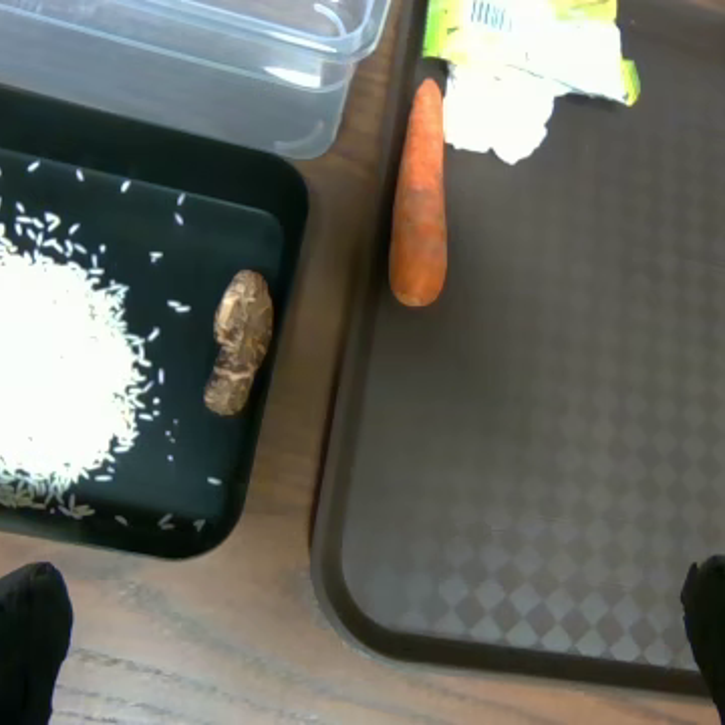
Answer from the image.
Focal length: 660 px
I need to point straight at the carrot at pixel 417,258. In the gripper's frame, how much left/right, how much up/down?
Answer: 1.9 cm right; 2.2 cm down
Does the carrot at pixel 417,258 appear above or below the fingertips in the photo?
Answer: above
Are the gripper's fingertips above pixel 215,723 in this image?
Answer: yes
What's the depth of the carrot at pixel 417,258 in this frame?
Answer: 31.8 cm
